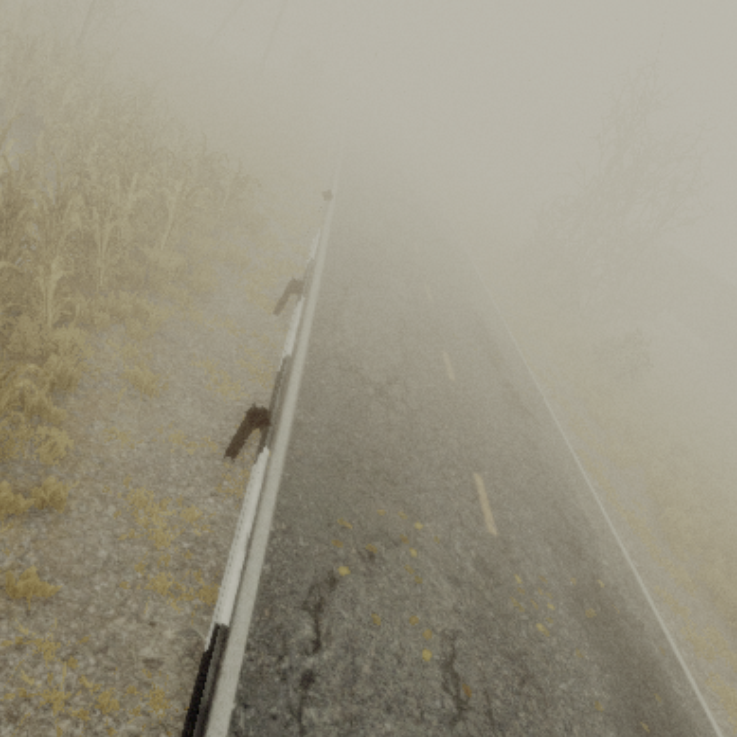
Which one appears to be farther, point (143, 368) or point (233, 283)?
point (233, 283)

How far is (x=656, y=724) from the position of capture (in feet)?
26.0

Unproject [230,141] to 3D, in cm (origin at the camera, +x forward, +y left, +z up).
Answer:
(2164, 494, 804)

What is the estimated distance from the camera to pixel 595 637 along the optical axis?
8.75 meters

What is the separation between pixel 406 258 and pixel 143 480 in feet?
52.1

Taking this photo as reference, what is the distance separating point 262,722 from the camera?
16.7 ft

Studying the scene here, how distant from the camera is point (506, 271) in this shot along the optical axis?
30.4m

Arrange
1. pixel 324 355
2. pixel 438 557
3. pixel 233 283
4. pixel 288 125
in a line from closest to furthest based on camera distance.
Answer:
pixel 438 557, pixel 324 355, pixel 233 283, pixel 288 125

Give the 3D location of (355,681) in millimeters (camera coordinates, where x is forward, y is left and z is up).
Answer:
(5913, 138, -3105)

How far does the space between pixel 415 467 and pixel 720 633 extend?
6.94 meters

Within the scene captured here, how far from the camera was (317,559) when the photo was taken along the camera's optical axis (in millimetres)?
7037

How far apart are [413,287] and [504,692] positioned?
532 inches

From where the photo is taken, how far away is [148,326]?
954cm

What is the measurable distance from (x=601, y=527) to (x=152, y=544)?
30.1 ft

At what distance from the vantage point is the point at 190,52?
34.0m

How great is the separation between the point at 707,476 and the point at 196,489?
17.5 meters

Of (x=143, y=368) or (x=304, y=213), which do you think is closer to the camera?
(x=143, y=368)

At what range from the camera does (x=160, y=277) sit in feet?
34.4

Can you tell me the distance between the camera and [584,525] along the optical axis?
38.4 ft

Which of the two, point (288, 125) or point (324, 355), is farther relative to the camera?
point (288, 125)

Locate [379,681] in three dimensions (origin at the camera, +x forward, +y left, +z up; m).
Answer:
(6.06, -0.11, -3.18)

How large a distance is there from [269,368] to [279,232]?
7.69 metres

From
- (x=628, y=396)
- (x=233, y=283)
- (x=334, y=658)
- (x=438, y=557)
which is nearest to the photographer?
(x=334, y=658)
